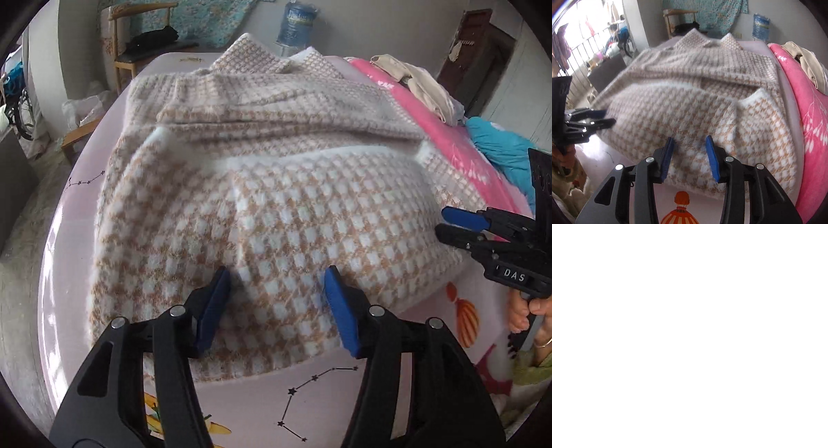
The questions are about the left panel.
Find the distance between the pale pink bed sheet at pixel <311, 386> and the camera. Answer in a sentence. I'd estimate 4.0 inches.
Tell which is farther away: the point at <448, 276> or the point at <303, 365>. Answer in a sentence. I think the point at <448, 276>.
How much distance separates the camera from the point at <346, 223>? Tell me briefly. 5.2 inches from the camera.
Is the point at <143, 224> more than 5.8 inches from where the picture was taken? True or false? False
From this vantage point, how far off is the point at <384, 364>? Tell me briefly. About 1.9 inches from the camera.
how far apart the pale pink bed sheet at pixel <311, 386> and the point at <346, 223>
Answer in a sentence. That's roughly 4.4 inches.
